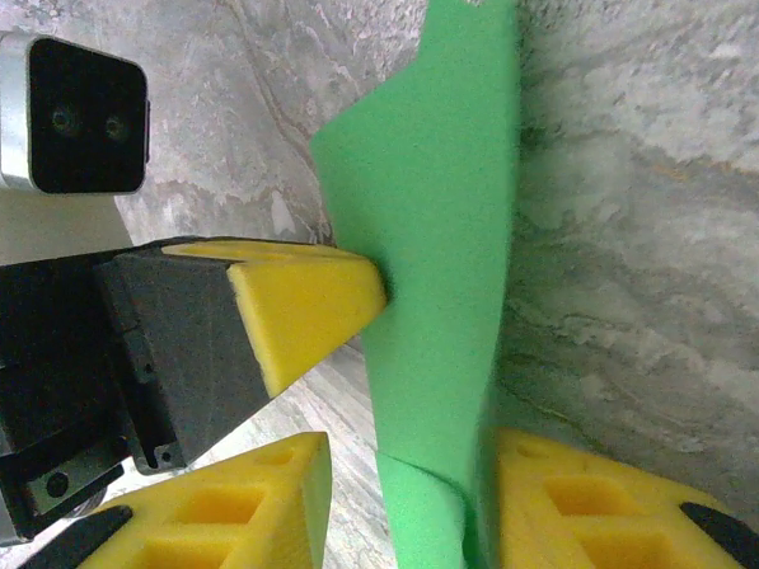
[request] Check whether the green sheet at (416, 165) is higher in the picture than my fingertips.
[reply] yes
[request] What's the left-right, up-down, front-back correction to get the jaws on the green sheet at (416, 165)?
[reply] right: 0.3 cm, then up: 4.3 cm, then forward: 4.6 cm
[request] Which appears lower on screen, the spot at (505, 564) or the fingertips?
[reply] the spot at (505, 564)
